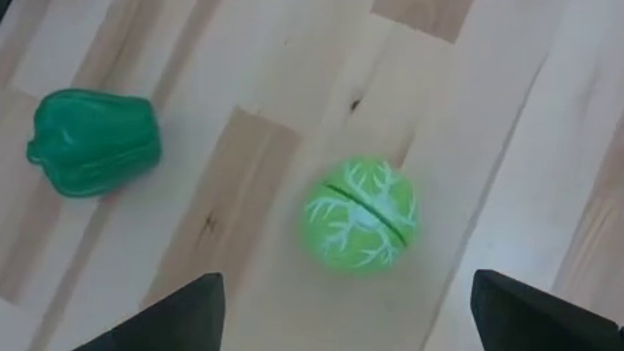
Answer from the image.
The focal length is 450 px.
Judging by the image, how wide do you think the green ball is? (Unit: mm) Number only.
43
